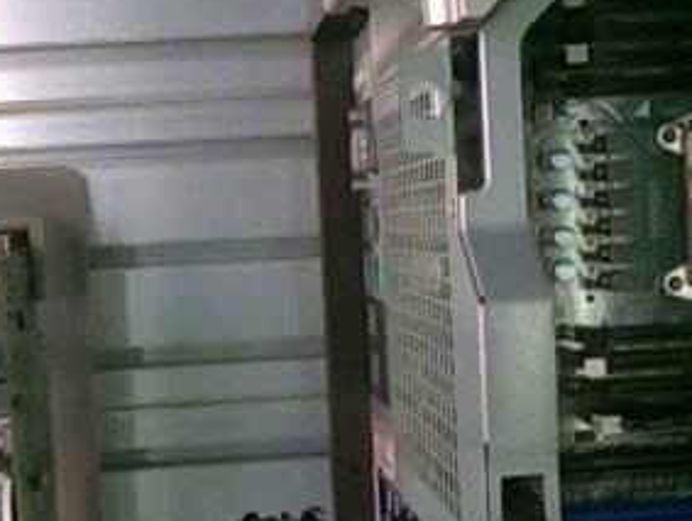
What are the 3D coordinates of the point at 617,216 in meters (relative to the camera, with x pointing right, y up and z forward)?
(0.101, 0.016, 0.373)

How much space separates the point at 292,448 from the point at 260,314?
0.055 meters

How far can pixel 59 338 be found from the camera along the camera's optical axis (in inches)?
14.20

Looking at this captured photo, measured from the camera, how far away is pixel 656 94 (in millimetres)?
375

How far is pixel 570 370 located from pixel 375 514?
9.1cm

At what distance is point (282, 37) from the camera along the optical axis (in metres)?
0.374

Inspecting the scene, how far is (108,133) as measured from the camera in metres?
0.367

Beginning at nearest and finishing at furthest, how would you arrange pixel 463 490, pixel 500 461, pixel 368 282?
pixel 500 461 < pixel 463 490 < pixel 368 282

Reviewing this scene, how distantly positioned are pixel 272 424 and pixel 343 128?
0.118 metres

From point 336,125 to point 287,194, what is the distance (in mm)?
35

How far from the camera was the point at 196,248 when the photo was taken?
1.222ft

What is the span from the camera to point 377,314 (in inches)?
13.49

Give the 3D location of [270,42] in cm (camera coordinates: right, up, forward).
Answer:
(-3.0, 8.4, 37.4)

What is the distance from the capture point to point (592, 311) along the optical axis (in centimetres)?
37.4

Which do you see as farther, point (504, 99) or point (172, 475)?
point (172, 475)

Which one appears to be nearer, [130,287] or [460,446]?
[460,446]

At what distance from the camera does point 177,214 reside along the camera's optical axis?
0.371 meters

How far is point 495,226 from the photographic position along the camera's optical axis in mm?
230

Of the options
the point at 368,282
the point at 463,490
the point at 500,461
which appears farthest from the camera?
the point at 368,282

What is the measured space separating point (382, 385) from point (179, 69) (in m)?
0.144

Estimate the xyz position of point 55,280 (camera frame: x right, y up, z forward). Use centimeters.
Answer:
(-10.8, -0.7, 34.7)

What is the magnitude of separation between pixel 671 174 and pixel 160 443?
220 mm
